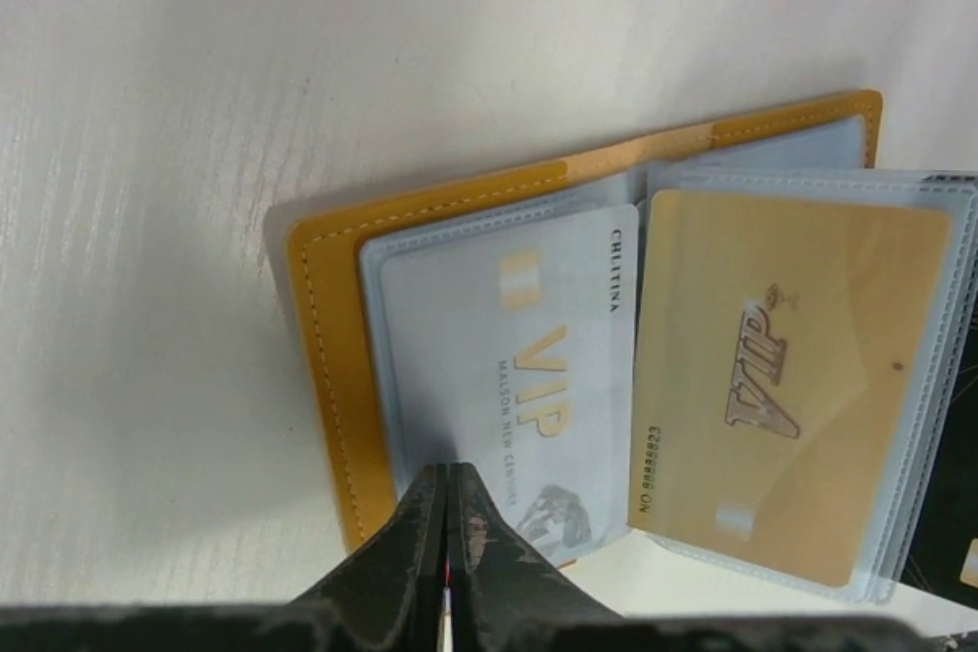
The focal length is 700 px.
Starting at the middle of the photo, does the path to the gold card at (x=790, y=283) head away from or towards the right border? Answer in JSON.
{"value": "towards"}
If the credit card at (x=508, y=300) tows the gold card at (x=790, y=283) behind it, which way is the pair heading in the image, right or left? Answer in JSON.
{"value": "left"}
